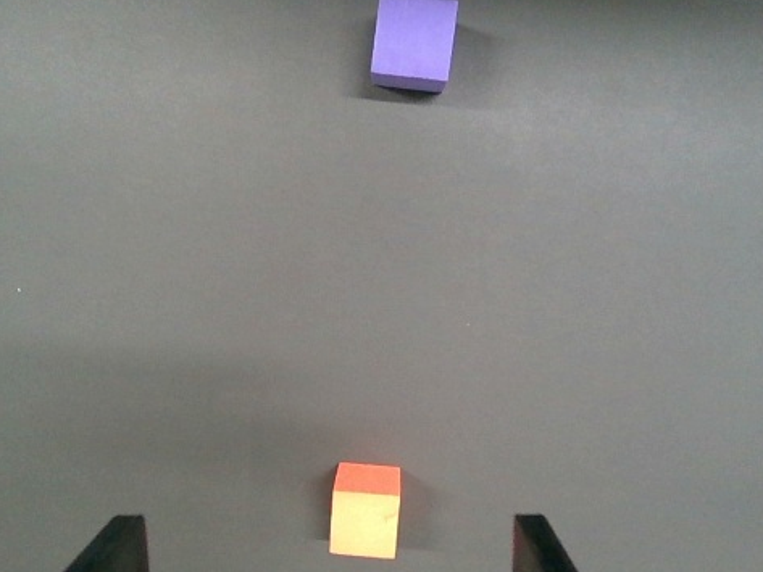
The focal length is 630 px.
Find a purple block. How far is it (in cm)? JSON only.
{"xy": [413, 41], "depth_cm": 48.2}
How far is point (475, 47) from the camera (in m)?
0.537
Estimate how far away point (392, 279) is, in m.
0.579
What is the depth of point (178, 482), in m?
0.629
